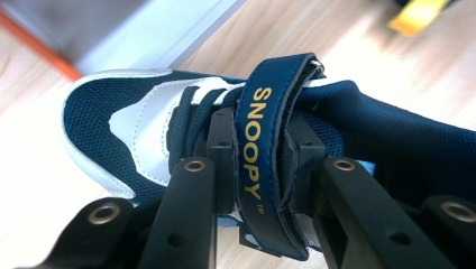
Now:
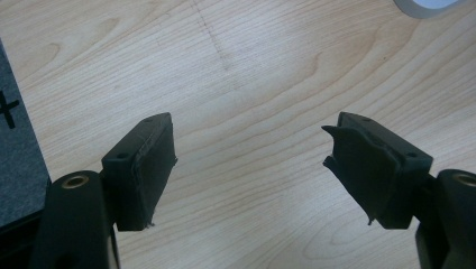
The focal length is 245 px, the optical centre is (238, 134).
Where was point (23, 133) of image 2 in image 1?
out of view
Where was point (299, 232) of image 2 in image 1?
out of view
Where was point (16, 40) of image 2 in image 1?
out of view
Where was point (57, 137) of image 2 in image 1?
out of view
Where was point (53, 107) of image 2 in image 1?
out of view
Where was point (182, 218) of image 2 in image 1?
out of view
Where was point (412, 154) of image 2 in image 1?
on the gripper
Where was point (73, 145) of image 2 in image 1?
out of view
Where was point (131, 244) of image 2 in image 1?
out of view
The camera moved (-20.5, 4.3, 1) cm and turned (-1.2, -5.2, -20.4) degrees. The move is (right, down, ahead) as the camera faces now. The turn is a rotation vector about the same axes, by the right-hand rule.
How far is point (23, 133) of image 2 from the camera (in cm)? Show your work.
In image 1: out of view, so can't triangulate
Estimated depth ≈ 87.1 cm
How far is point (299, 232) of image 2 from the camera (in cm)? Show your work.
In image 1: out of view, so can't triangulate
Estimated depth ≈ 17.4 cm
